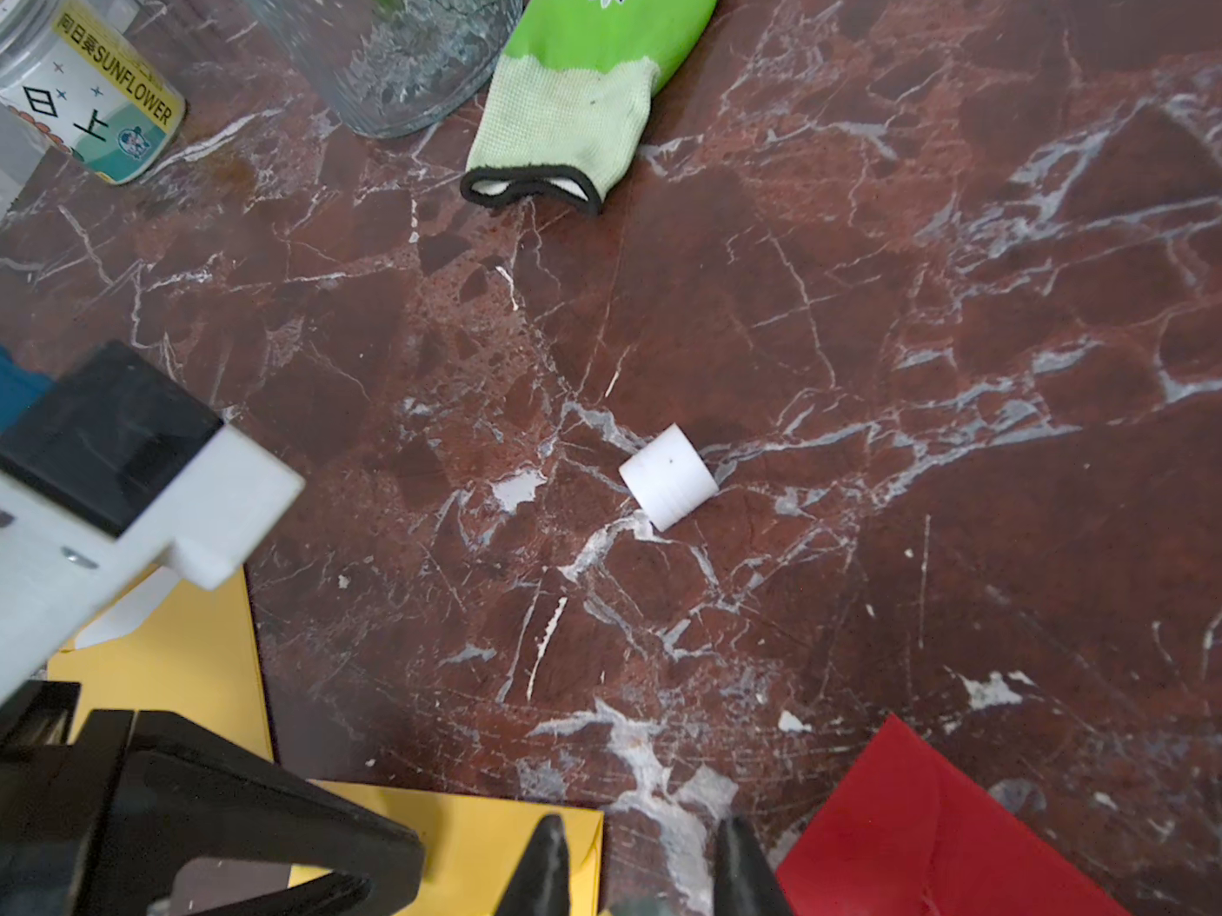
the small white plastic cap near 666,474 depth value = 17 cm
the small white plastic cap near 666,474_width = 2 cm
